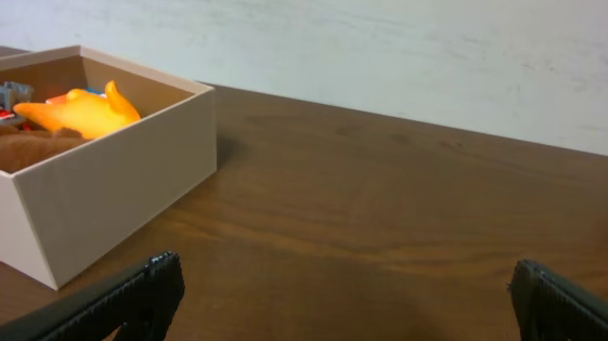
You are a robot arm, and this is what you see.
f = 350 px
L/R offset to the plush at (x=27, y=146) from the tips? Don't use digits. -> left by nine inches
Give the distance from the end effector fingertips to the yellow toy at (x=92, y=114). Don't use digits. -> fourteen inches
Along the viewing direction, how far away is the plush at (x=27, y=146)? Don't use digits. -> ten inches
